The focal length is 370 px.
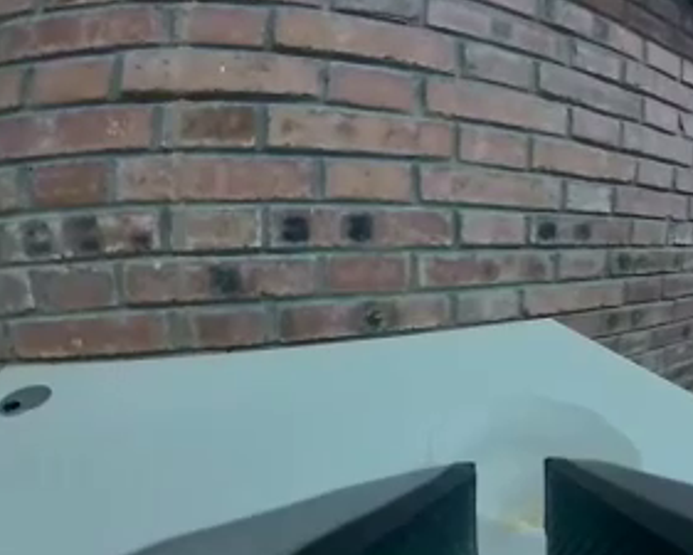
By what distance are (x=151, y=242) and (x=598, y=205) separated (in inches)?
25.52

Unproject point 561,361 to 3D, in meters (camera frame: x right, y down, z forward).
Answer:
(0.256, 0.106, 0.397)

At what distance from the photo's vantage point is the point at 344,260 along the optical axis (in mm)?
489

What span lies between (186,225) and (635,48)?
2.460 ft

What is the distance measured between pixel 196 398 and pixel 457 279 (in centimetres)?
35.5

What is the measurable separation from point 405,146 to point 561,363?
341mm

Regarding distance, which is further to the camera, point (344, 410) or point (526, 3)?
point (526, 3)

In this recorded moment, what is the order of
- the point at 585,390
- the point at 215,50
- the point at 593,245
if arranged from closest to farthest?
1. the point at 585,390
2. the point at 215,50
3. the point at 593,245

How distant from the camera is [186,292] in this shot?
0.474 metres

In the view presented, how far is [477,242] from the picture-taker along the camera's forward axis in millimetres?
506

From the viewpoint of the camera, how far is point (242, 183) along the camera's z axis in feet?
1.495

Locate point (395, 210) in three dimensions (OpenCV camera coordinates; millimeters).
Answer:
(61, -86, 483)

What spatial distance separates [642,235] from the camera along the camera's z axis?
543mm

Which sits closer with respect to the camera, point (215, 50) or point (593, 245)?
point (215, 50)

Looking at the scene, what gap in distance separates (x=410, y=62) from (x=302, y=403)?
0.419 m

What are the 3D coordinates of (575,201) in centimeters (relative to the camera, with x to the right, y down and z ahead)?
(35.6, -13.0, 51.2)

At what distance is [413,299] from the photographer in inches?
20.14

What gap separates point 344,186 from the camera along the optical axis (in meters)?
0.469

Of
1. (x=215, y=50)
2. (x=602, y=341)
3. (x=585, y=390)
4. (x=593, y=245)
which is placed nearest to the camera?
(x=585, y=390)

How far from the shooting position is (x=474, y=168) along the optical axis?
0.483 meters

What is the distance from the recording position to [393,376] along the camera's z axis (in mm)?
414

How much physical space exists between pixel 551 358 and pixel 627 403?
0.124m

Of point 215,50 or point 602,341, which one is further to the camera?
point 602,341
